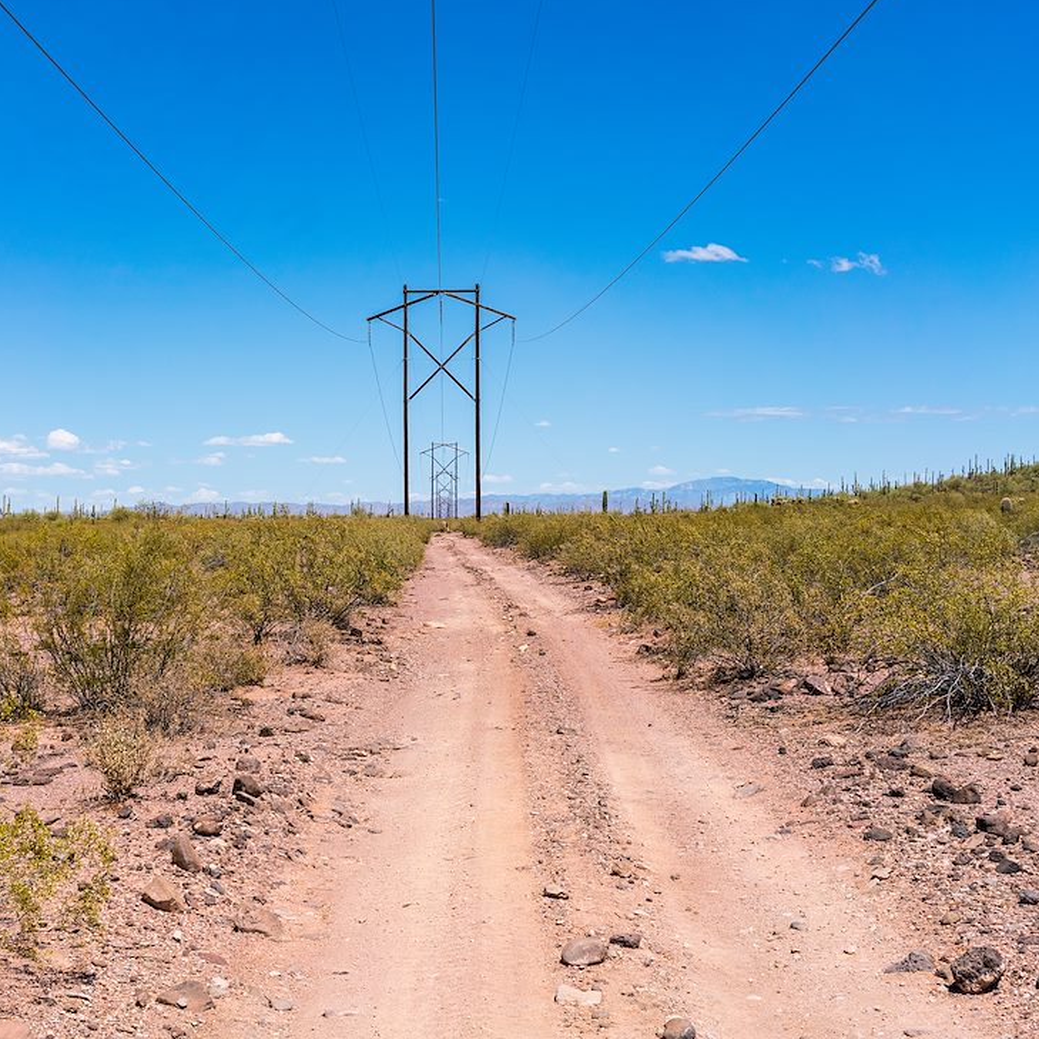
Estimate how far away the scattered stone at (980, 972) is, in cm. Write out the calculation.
Edges: (949, 969), (1003, 969)
True span ≈ 30.6 cm
Span in the image = 1003 - 949 = 54 px
Focal length ≈ 1040 px
Distance = focal length · true span / span in the image = 1040 · 30.6 / 54 = 589.3 cm
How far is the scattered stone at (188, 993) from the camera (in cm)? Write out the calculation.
Edges: (157, 995), (213, 1000)
True span ≈ 32.2 cm
Span in the image = √((213 - 157)² + (1000 - 995)²) = 56 px
Distance = focal length · true span / span in the image = 1040 · 32.2 / 56 = 598.0 cm
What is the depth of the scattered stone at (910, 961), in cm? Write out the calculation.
Edges: (885, 969), (935, 968)
True span ≈ 30.0 cm
Span in the image = √((935 - 885)² + (969 - 968)²) = 50 px
Distance = focal length · true span / span in the image = 1040 · 30.0 / 50 = 624.0 cm
